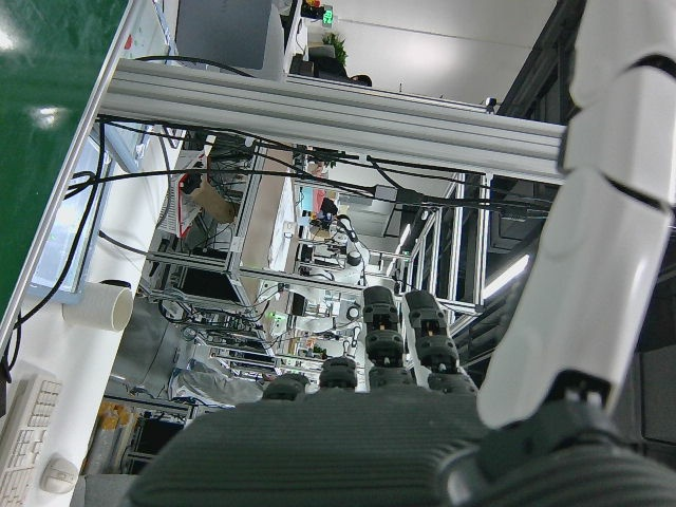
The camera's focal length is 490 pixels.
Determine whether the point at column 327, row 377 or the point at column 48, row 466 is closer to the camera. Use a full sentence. Looking at the point at column 327, row 377 and the point at column 48, row 466, what sits nearer the lens is the point at column 327, row 377.
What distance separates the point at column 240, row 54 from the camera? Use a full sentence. Relative to the camera, the point at column 240, row 54 sits at a depth of 46.4 inches.
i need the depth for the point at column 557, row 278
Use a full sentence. Measured from the camera, the point at column 557, row 278 is 2.8 inches away.
